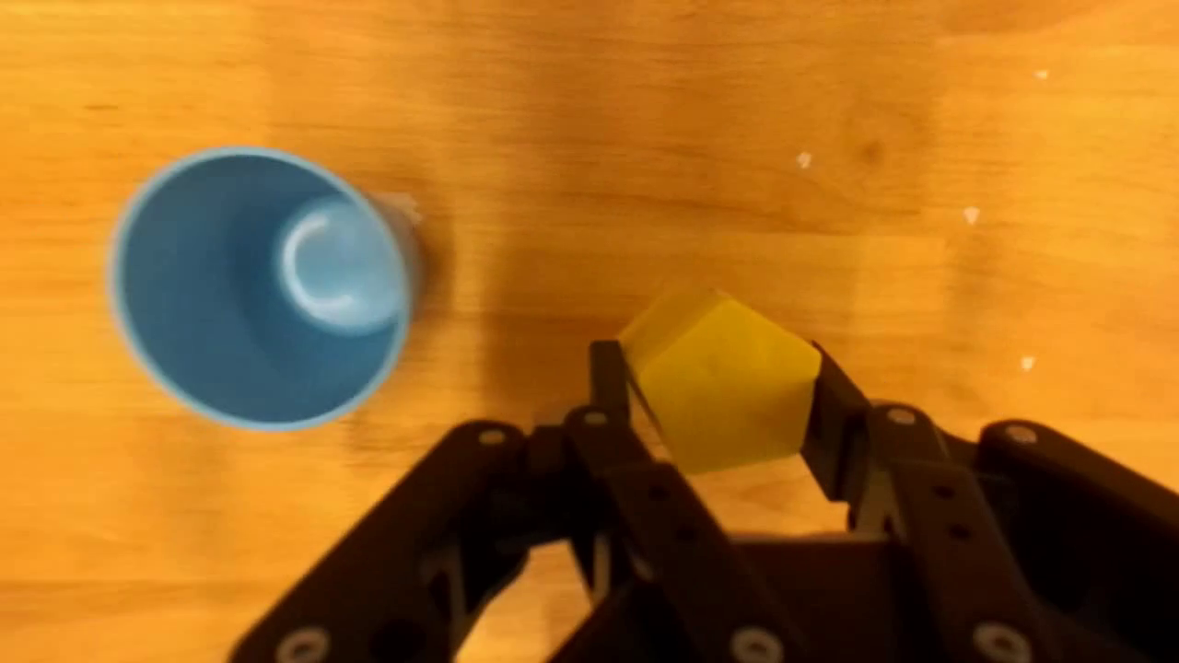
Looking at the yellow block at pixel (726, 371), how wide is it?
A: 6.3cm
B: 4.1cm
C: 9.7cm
B
